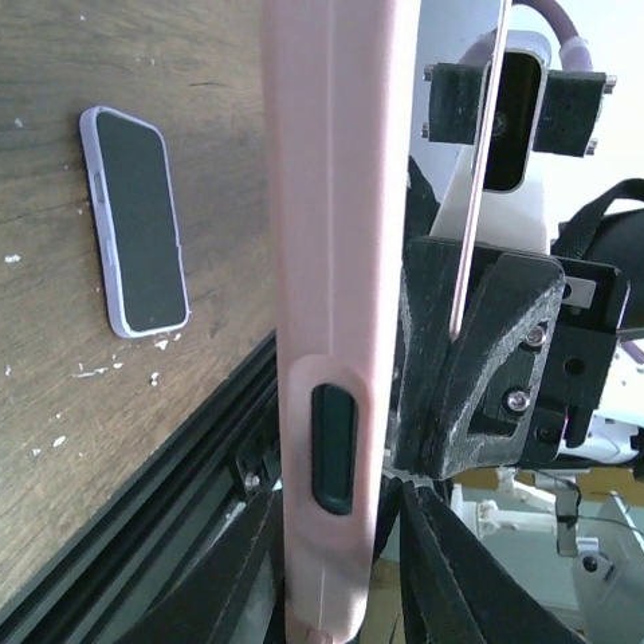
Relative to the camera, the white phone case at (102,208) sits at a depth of 0.335 m.
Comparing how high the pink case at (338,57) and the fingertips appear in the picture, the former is higher.
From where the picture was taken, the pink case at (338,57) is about 0.048 m away.
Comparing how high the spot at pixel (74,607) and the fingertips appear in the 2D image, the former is lower.
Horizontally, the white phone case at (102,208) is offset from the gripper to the left.
